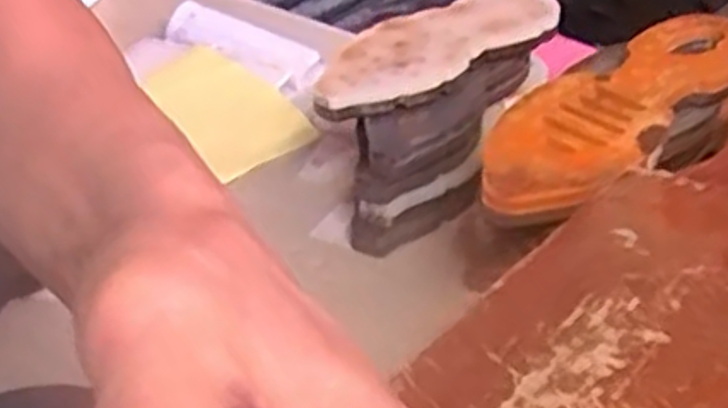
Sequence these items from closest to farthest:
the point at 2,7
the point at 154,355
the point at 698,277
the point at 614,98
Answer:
the point at 154,355
the point at 2,7
the point at 698,277
the point at 614,98

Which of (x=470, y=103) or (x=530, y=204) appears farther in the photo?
(x=470, y=103)

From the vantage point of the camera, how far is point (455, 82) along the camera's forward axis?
2.602ft

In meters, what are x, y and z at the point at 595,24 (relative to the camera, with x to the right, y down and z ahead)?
(0.523, -0.406, 2.313)

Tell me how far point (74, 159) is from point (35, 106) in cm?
4.1

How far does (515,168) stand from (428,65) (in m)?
0.193

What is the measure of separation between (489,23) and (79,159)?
0.614 metres

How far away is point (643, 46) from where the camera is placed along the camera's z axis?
2.525 ft

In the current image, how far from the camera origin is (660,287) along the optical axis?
18.14 inches

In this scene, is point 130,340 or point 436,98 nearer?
point 130,340

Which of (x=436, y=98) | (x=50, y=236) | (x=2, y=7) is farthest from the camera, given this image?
(x=436, y=98)

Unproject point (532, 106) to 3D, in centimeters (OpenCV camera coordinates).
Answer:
(11.3, -6.6, 68.9)

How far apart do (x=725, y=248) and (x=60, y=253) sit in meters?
0.318

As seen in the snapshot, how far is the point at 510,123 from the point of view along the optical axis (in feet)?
2.189

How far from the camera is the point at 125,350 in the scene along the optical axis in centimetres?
17.2

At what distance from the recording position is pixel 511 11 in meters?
0.857

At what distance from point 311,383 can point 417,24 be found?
0.701 m

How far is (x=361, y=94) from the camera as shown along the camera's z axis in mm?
761

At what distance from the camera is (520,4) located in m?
0.864

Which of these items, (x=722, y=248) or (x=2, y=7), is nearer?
(x=2, y=7)

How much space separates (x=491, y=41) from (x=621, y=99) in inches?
6.47

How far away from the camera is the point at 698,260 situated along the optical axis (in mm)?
470

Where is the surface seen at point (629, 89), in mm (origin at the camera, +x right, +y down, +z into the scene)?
(185, -80, 715)
